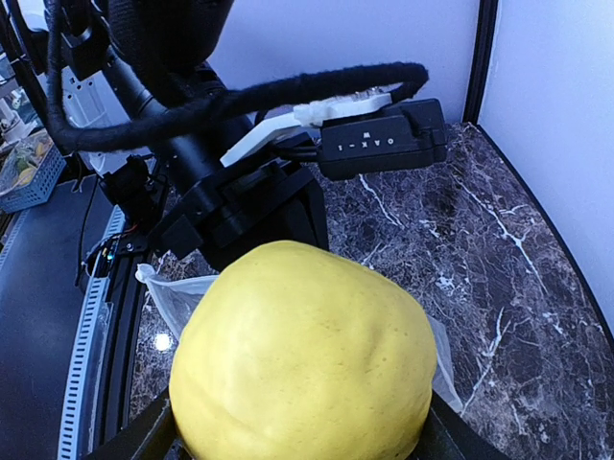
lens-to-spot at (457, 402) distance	8 centimeters.
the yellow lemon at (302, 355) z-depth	6 centimeters.
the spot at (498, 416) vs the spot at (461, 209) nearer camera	The spot at (498, 416).
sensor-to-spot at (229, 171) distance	14 centimeters.
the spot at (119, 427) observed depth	6 centimeters.
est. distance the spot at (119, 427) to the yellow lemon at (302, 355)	5 centimeters.
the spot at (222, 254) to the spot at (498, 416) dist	38 centimeters.
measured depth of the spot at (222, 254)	18 centimeters.
